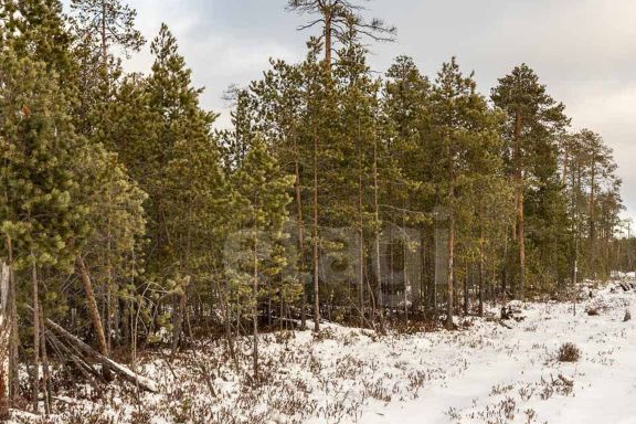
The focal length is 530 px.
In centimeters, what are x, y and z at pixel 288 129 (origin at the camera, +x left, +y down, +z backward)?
(119, -338, -2274)

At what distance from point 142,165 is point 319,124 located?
297 inches

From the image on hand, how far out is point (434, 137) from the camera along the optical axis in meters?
25.9

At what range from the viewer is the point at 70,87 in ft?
52.2

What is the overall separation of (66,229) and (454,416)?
9.15 meters

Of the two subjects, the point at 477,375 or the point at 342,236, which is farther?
the point at 342,236

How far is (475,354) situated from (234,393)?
10039 millimetres

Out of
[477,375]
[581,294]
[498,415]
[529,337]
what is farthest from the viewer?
[581,294]

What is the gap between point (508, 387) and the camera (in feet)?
42.8

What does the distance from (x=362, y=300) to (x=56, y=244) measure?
57.1ft

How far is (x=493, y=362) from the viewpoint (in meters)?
17.6

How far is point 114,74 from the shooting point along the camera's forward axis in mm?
19751

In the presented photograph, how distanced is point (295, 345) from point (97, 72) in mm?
12418

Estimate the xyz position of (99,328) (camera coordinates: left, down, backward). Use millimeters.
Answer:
(5701, 3077, -14020)

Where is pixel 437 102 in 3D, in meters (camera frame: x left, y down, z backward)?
(-5.79, -5.23, -25.98)

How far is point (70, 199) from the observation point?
37.3 feet

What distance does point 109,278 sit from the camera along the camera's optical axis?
13.7m

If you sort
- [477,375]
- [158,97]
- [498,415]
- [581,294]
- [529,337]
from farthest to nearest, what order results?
[581,294] > [529,337] > [158,97] > [477,375] > [498,415]

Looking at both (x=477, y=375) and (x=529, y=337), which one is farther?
(x=529, y=337)

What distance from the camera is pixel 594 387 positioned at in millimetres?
12661

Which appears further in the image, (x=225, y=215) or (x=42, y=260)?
(x=225, y=215)

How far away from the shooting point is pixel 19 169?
36.6ft

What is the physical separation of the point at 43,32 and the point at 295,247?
11.1 m
